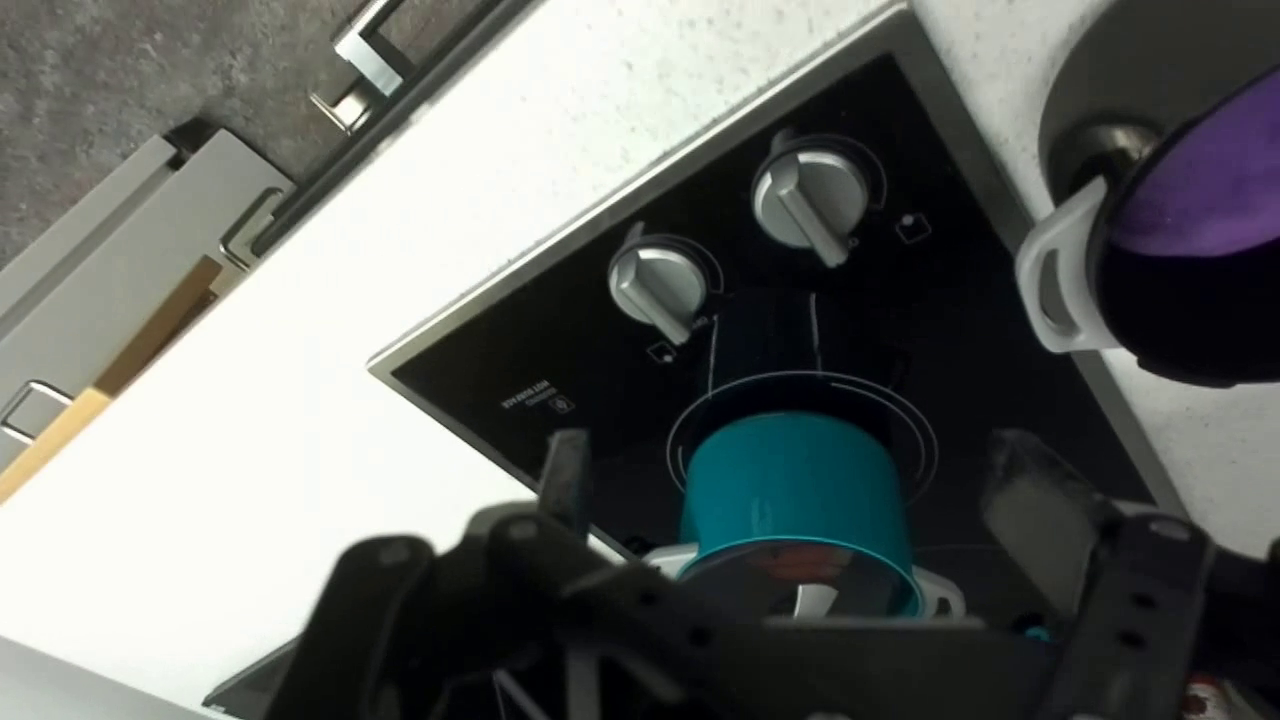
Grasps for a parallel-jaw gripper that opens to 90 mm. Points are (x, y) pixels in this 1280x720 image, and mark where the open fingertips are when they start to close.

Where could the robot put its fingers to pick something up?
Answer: [[617, 212], [698, 342]]

